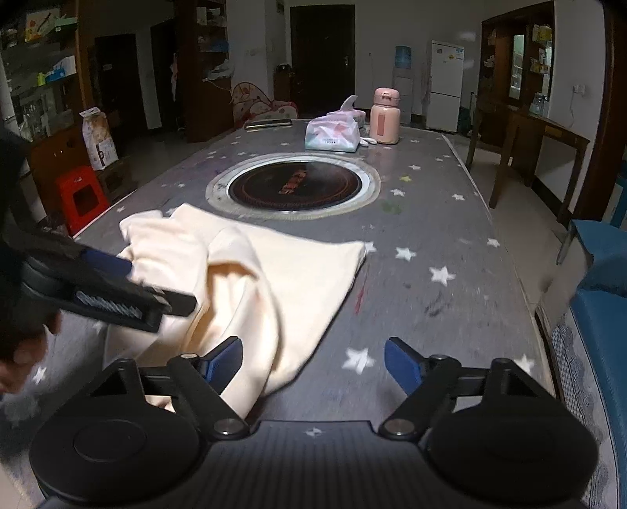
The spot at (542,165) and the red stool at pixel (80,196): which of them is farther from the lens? the spot at (542,165)
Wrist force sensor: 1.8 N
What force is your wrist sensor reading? 1.8 N
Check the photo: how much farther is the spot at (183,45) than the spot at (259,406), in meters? 2.383 metres
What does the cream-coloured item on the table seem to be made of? It seems to be made of soft fabric.
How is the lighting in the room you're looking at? Fairly dim indoor lighting
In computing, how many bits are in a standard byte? Eight bits
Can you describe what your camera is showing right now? A gripper is over a grey table with a star pattern, where a cream cloth lies near a round dark panel, with a tissue pack and a pink bottle farther back in a home interior.
